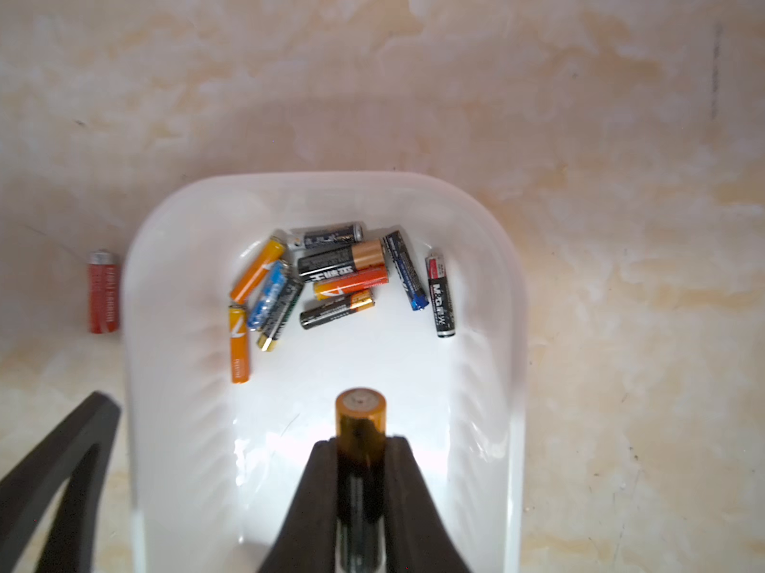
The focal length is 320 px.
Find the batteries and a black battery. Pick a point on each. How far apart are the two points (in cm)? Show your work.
Batteries: pixel (332, 277), depth ≈ 18.6 cm
Black battery: pixel (441, 303), depth ≈ 18.2 cm
Offset in the image plane ≈ 6.3 cm
Depth offset = 18.6 − 18.2 = 0.4 cm
Total distance = √(offset in the image plane² + depth offset²) = √(6.3² + 0.4²) = 6.3 cm
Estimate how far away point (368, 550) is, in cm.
6.1
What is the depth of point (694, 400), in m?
0.175
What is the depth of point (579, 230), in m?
0.176
